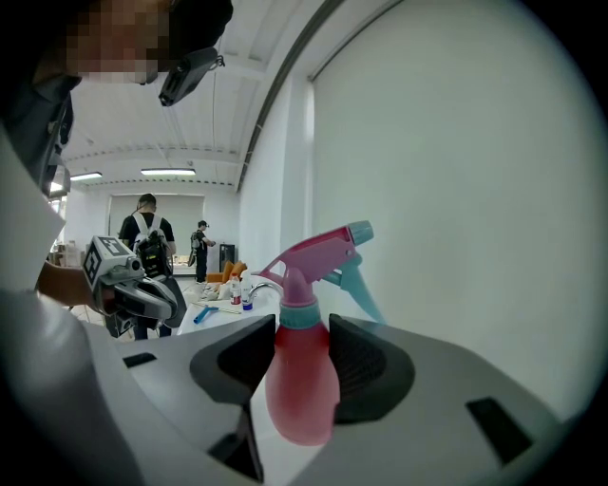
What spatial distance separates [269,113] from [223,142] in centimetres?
120.8

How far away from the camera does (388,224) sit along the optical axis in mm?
432

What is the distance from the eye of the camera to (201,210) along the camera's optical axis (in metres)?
3.61

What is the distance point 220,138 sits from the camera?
188.5 cm

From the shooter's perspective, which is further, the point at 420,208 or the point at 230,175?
the point at 230,175

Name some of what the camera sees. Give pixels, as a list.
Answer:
- spray bottle (301,381)

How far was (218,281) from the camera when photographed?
2.23 m

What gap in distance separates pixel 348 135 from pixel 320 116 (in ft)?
1.28

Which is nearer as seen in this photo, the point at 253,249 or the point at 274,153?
the point at 274,153

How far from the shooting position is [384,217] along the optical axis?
1.454ft

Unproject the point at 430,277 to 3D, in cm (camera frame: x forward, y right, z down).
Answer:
(30.8, 34.4, 9.1)

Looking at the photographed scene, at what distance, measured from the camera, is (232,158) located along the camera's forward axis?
2394mm

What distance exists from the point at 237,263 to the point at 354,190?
2092 millimetres

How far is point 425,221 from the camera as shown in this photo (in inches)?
12.87

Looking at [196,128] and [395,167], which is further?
[196,128]

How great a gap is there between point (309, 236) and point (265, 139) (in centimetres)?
129.9

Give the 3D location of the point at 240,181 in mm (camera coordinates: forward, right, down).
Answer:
(3454, -1666, -1653)

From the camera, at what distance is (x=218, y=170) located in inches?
118.39
